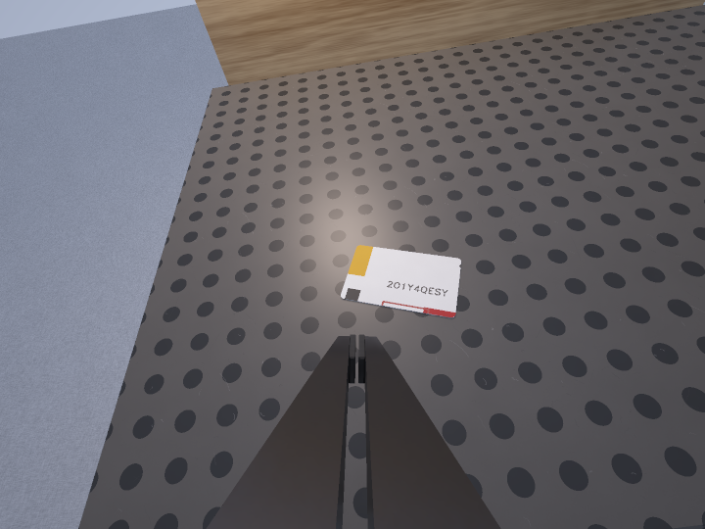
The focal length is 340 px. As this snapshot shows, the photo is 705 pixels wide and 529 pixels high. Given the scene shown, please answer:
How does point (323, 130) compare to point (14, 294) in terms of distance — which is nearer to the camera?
point (323, 130)

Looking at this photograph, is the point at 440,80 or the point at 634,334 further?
the point at 440,80

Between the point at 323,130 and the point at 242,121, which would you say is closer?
the point at 323,130

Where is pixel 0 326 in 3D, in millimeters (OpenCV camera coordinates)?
(-1410, 249, 1377)

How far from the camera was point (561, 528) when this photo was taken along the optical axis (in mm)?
170

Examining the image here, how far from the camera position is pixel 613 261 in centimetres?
25.7

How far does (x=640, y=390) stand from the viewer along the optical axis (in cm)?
20.3

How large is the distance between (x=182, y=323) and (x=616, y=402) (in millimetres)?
296

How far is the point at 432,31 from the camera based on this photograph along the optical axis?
59.2 cm

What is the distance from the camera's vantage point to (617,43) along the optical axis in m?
0.450

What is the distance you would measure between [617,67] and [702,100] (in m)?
0.099

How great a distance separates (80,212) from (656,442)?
2.247 m

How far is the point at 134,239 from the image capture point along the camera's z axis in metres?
1.593

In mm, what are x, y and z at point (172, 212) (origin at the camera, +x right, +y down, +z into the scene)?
(-878, -256, 1679)

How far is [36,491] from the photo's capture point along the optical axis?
0.998 metres

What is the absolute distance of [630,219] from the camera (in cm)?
27.7

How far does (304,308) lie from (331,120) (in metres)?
0.261
